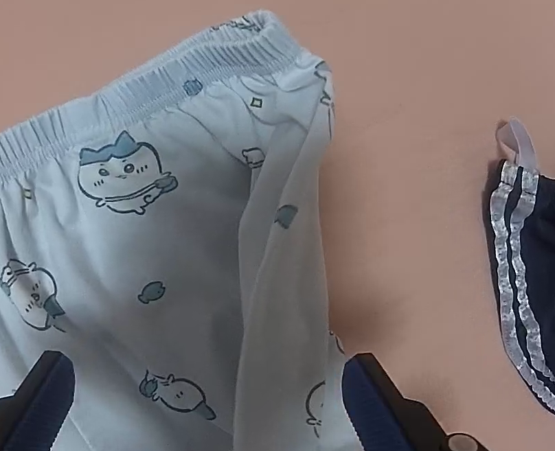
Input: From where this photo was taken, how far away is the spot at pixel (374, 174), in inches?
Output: 6.5 inches
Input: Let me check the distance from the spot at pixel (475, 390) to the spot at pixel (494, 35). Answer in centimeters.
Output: 18.6 centimeters
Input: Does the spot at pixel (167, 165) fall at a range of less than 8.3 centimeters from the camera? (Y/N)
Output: N
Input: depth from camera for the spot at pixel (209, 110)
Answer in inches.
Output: 5.5 inches
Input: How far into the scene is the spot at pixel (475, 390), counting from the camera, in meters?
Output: 0.189 meters
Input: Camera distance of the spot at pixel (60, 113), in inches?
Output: 4.7 inches
